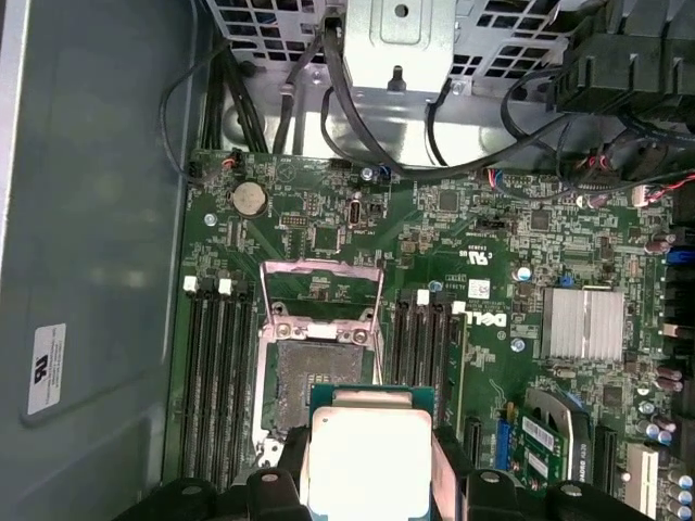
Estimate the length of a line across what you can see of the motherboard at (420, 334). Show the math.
Physical span ≈ 30.1 cm
Endpoints: (176, 315), (664, 354)
Span in the image = √((664 - 176)² + (354 - 315)²) = 490 px
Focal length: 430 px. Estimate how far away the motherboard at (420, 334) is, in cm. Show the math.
Depth = focal length × physical span / span in the image = 430 × 30.1 / 490 = 26.4 cm
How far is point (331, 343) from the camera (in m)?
0.26
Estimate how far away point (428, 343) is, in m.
0.26
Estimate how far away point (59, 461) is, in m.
0.16
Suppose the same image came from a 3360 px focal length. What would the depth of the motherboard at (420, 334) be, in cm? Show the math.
Depth = focal length × physical span / span in the image = 3360 × 30.1 / 490 = 206.4 cm
